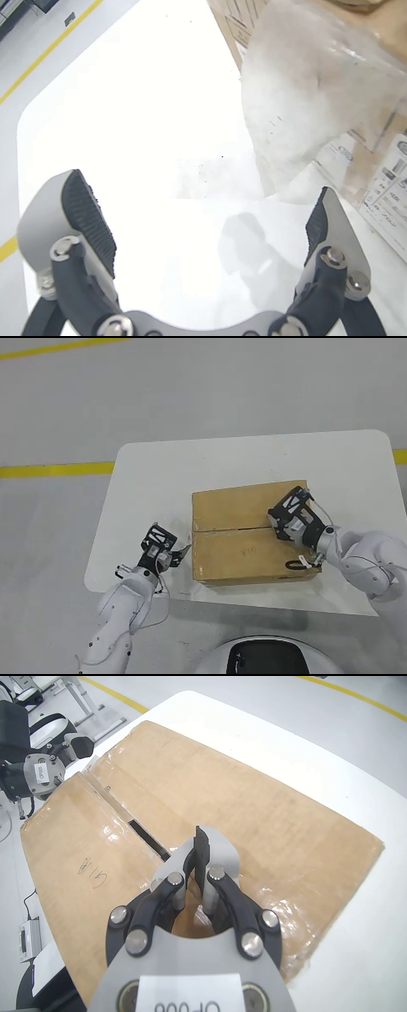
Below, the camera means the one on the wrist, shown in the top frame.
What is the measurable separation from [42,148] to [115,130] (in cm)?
16.6

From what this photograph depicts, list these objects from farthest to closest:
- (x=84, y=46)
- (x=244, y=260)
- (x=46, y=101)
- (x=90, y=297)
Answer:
(x=84, y=46) → (x=46, y=101) → (x=244, y=260) → (x=90, y=297)

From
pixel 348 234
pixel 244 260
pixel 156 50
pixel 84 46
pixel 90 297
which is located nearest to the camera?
pixel 90 297

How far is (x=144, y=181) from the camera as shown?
11.15 inches

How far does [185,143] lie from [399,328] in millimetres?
247

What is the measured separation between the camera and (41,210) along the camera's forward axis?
0.259 feet

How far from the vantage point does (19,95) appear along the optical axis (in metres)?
1.87

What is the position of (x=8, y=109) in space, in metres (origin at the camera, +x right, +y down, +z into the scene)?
(-1.611, -0.480, 1.878)

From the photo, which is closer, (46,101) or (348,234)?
(348,234)

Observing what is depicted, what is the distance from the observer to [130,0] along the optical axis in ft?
5.29

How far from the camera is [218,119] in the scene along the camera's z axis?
0.27 m

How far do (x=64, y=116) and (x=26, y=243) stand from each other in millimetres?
384

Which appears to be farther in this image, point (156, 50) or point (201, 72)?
point (156, 50)

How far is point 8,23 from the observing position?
8.531 ft

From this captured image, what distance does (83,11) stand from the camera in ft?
6.10

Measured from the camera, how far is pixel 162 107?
306mm

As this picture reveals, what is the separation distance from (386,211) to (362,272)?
66mm

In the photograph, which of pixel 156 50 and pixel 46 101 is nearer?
pixel 156 50

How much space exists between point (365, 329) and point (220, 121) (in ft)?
0.73

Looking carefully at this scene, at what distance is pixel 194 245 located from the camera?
233 millimetres

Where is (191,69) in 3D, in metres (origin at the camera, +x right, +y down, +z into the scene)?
(-0.015, -0.127, 0.305)

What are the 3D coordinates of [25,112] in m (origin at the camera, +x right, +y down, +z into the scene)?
(-0.360, -0.112, 0.463)
